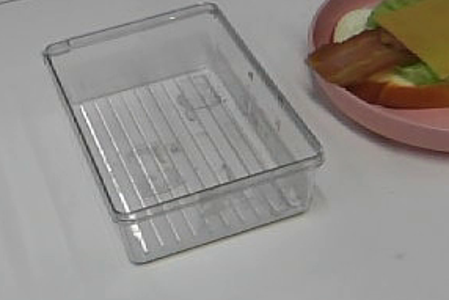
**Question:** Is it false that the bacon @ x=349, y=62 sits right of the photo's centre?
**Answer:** no

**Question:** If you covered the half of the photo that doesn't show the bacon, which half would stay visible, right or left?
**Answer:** right

